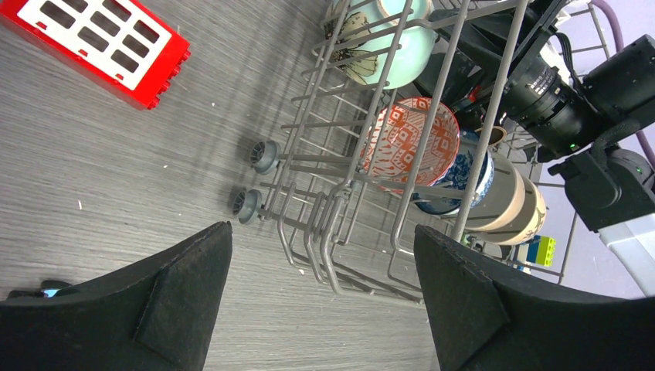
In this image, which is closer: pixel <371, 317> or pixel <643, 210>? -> Of pixel <371, 317> and pixel <643, 210>, the lower depth value goes to pixel <643, 210>.
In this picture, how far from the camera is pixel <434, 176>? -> The range from the camera to pixel <434, 176> is 34.8 centimeters.
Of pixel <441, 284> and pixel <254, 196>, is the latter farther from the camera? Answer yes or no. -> yes
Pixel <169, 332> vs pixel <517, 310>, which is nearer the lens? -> Between pixel <517, 310> and pixel <169, 332>, the nearer to the camera turns out to be pixel <517, 310>.
